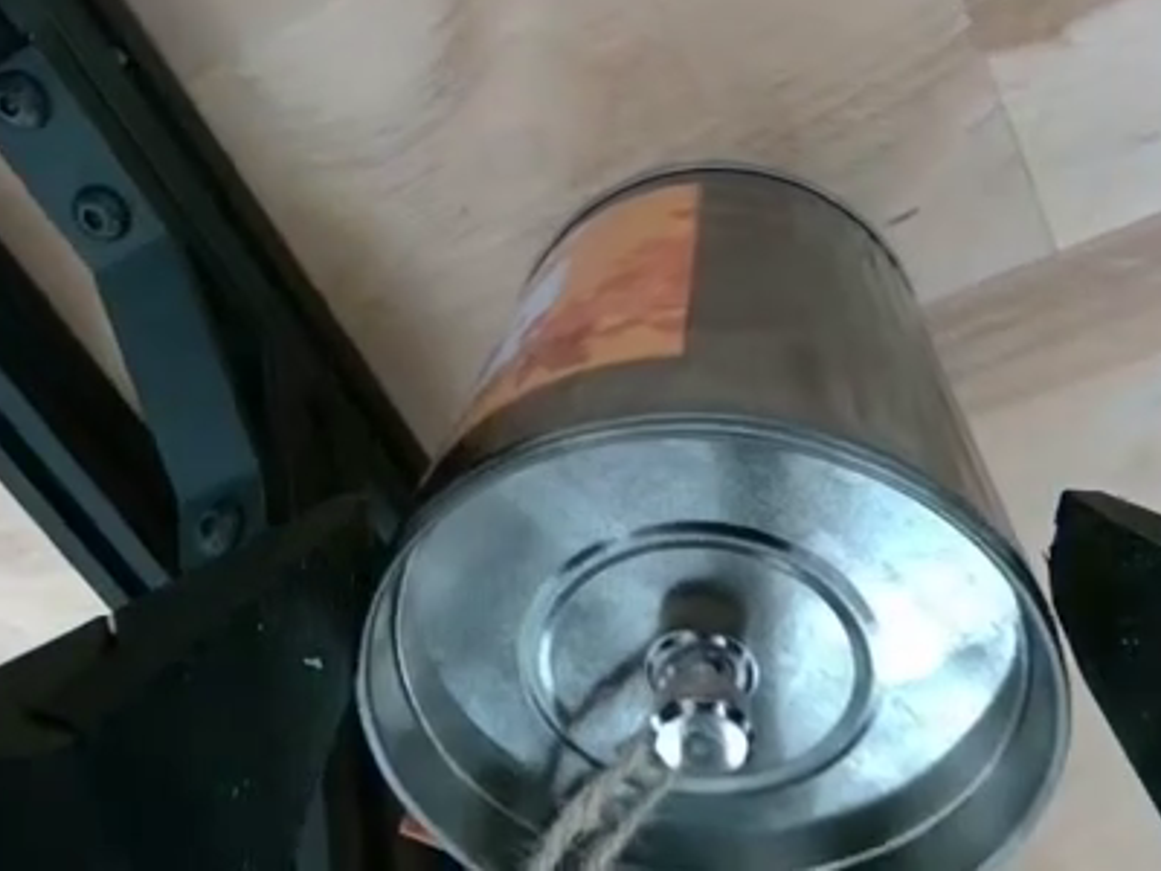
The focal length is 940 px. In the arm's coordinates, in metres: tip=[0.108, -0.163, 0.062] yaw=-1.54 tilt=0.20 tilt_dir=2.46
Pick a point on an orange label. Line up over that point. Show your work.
Orange label: at (619, 285)
Where the gripper would land: (700, 522)
Offset right in the picture ~ -0.013 m
Offset up in the picture ~ 0.018 m
Picture right, in the arm's axes = (cos(yaw), sin(yaw)) = (cos(-1.54), sin(-1.54)) = (0.031, -1.000)
Picture up, in the arm's axes = (-sin(yaw), cos(yaw)) = (1.000, 0.031)
Move = offset right * picture right + offset up * picture up = -0.013 * (0.031, -1.000) + 0.018 * (1.000, 0.031) = (0.018, 0.014) m
New position = tip + move = (0.108, -0.163) + (0.018, 0.014) = (0.126, -0.149) m
Length of the move = sqrt(0.018**2 + 0.014**2) = 0.023 m
Lined up to begin with (within 0.02 m)? 0.023 >= 0.02, so no
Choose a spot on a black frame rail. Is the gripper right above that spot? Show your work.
Black frame rail: at (114, 323)
Where the gripper would land: (700, 522)
Offset right in the picture ~ -0.098 m
Offset up in the picture ~ 0.002 m
Picture right, in the arm's axes = (cos(yaw), sin(yaw)) = (cos(-1.54), sin(-1.54)) = (0.031, -1.000)
Picture up, in the arm's axes = (-sin(yaw), cos(yaw)) = (1.000, 0.031)
Move = offset right * picture right + offset up * picture up = -0.098 * (0.031, -1.000) + 0.002 * (1.000, 0.031) = (-0.001, 0.098) m
New position = tip + move = (0.108, -0.163) + (-0.001, 0.098) = (0.107, -0.065) m
Length of the move = sqrt((-0.001)**2 + 0.098**2) = 0.098 m
Lined up (within 0.02 m)? 0.098 >= 0.02, so no
